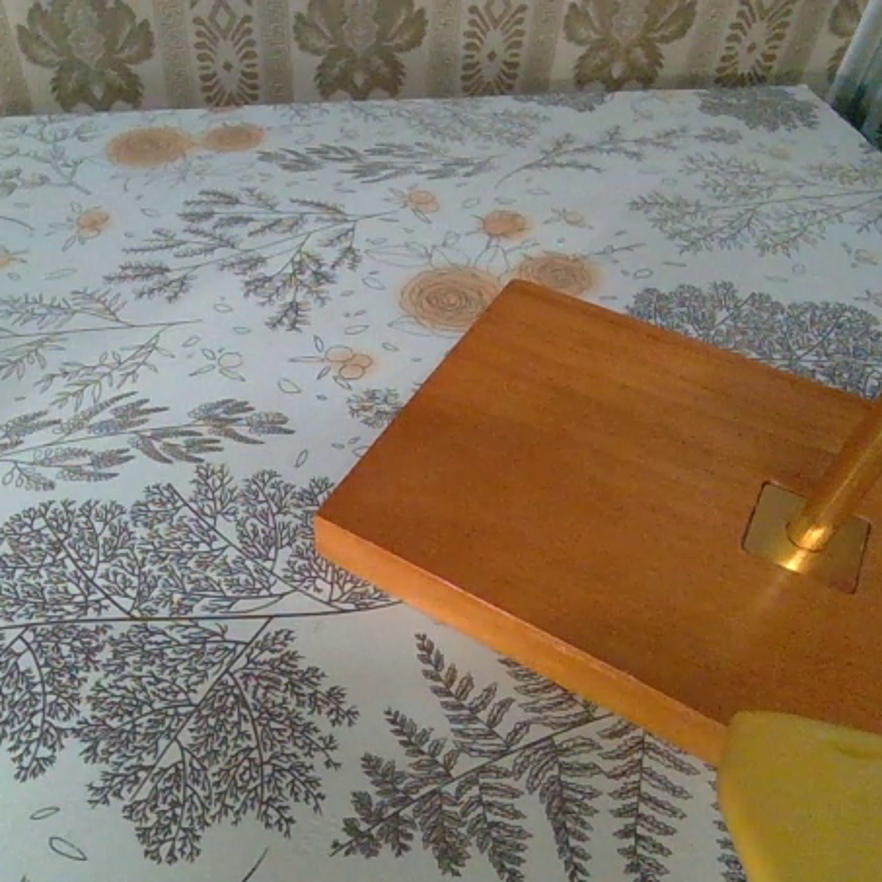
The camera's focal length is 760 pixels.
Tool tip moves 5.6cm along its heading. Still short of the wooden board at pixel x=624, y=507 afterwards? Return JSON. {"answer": true}
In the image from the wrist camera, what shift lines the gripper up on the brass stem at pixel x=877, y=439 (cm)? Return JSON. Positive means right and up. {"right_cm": 11.5, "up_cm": 0.9}
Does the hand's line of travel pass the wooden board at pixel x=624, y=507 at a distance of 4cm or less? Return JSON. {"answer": false}
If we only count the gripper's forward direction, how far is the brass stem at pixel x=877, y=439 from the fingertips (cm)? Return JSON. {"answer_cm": 7.7}
